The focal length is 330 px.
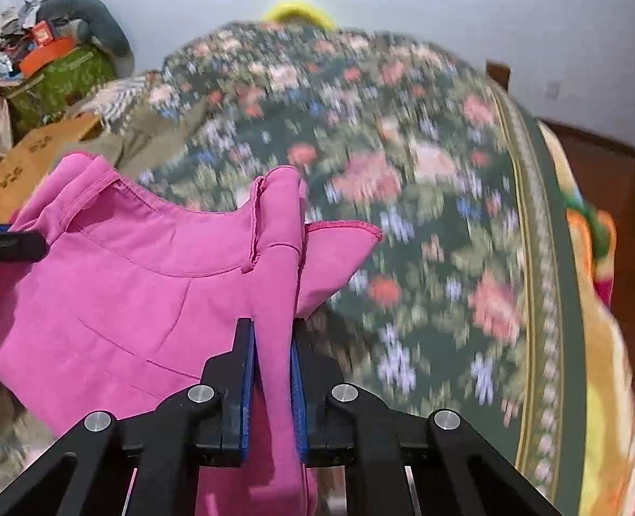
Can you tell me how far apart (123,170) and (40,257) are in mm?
370

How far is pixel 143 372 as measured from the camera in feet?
0.393

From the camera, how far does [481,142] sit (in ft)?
1.083

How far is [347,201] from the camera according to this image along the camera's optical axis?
285 millimetres

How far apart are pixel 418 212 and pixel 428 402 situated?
0.155m

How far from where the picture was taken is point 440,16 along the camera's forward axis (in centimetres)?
106.7

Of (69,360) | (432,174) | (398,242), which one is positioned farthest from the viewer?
(432,174)

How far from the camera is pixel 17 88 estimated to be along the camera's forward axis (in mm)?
916

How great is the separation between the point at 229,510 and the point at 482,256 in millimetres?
250

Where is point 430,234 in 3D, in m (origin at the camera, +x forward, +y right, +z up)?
(0.259, 0.092, 0.018)

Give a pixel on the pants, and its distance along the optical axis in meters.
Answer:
(148, 291), 0.141 meters

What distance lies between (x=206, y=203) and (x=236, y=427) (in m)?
0.250

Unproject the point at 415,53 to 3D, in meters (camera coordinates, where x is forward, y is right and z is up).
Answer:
(0.455, 0.173, 0.329)

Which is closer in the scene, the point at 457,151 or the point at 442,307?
the point at 442,307

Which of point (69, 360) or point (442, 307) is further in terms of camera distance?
point (442, 307)

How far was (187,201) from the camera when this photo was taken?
28.1 cm

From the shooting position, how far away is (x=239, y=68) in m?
0.530

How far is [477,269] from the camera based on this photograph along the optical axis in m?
0.245
